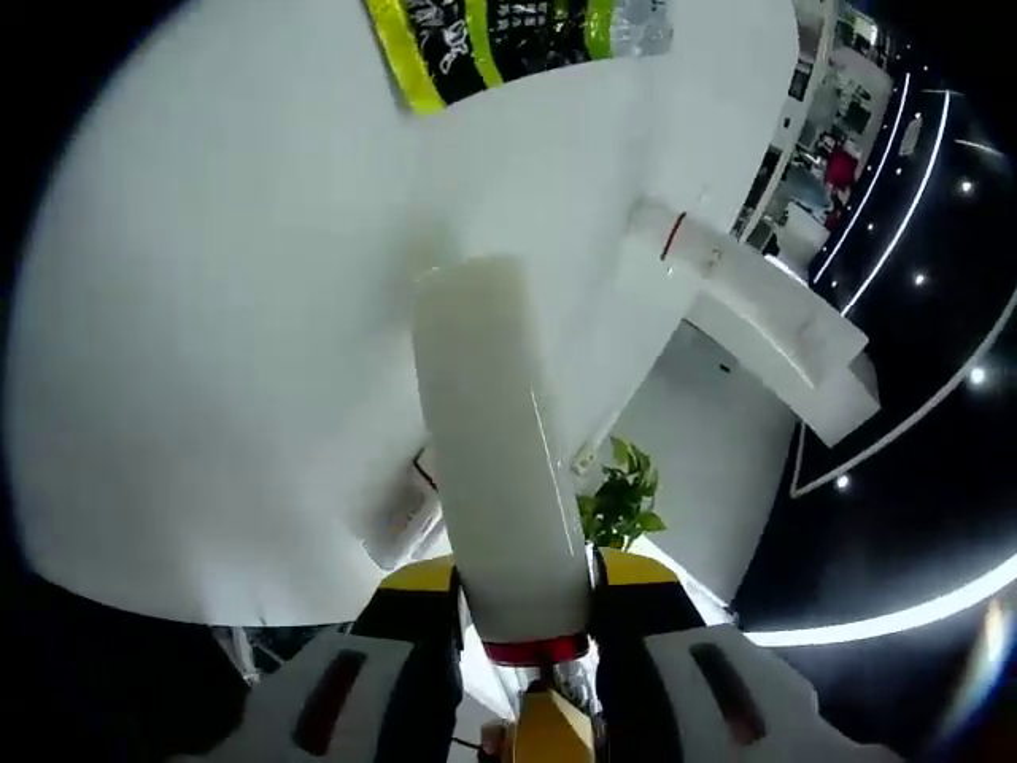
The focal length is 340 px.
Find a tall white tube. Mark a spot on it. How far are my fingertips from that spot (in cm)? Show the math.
Where the fingertips would meet: pixel (516, 532), depth ≈ 12.4 cm
Tall white tube: pixel (506, 493), depth ≈ 8.8 cm
Forward = object depth - fingertip depth = 8.8 - 12.4 = -3.6 cm
Right of the fingertips ≈ -0.2 cm
Down from the fingertips ≈ -2.6 cm
Total distance = √(forward² + right² + down²) = √((-3.6)² + (-0.2)² + (-2.6)²) = 4.4 cm
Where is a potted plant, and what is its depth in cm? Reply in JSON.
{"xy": [615, 515], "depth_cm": 92.1}
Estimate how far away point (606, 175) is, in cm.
14.5
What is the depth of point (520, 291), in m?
0.095
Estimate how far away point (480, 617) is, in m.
0.085
